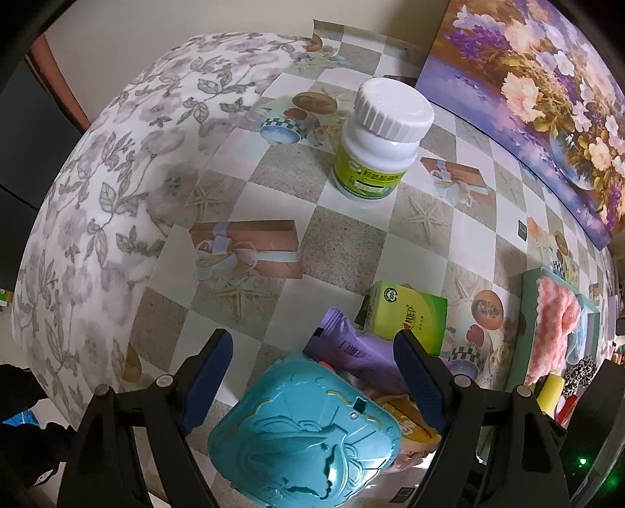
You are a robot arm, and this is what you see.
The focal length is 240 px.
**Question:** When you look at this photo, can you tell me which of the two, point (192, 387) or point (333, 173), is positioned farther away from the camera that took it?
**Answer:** Point (333, 173).

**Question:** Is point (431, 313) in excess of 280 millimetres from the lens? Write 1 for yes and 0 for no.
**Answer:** 0

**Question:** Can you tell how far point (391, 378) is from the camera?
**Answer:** 152 millimetres.

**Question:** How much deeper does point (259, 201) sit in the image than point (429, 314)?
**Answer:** 36 millimetres.

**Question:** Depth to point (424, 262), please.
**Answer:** 200 millimetres.

